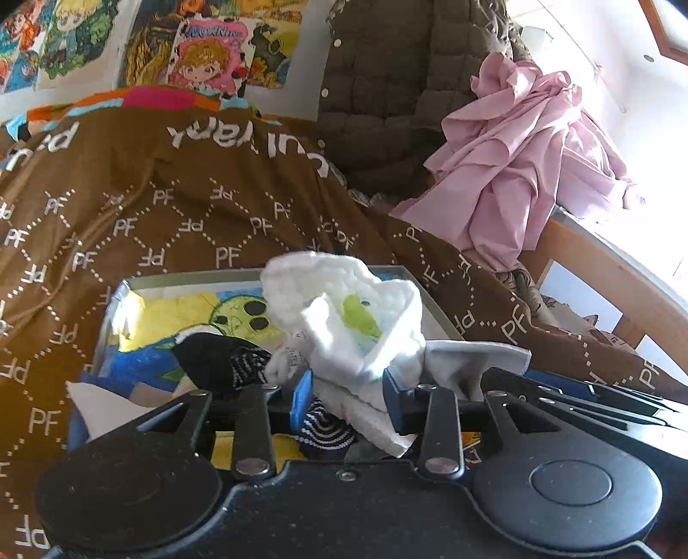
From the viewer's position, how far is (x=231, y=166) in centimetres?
44.2

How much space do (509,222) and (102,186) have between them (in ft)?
1.882

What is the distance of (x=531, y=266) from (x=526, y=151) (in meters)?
0.176

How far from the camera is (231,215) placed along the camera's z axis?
405 mm

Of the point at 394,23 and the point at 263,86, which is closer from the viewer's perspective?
the point at 394,23

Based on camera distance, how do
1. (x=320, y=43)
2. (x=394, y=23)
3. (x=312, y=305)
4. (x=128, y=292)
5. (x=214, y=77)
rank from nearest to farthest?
(x=312, y=305), (x=128, y=292), (x=394, y=23), (x=214, y=77), (x=320, y=43)

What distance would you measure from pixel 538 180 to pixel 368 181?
362mm

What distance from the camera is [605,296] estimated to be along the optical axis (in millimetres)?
338

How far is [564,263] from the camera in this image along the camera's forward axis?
39.4 centimetres

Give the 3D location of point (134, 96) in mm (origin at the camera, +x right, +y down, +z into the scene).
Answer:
(-409, -383, 421)

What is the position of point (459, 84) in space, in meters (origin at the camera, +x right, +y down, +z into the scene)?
(0.204, -0.392, 0.476)

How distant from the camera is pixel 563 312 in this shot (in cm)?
34.5

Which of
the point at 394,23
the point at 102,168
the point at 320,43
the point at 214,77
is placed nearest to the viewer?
the point at 102,168

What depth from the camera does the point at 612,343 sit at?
1.008 ft

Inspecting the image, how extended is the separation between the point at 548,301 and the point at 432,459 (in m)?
0.410

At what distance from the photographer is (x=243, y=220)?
1.347ft

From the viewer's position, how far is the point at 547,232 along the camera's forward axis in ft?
1.341

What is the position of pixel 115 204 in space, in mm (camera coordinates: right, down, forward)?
(-318, -126, 341)

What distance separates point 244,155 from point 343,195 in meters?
0.172

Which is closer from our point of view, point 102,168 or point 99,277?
point 99,277

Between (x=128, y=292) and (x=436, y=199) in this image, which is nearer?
(x=128, y=292)

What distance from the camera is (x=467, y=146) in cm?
42.5

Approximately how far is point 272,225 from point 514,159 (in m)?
0.356
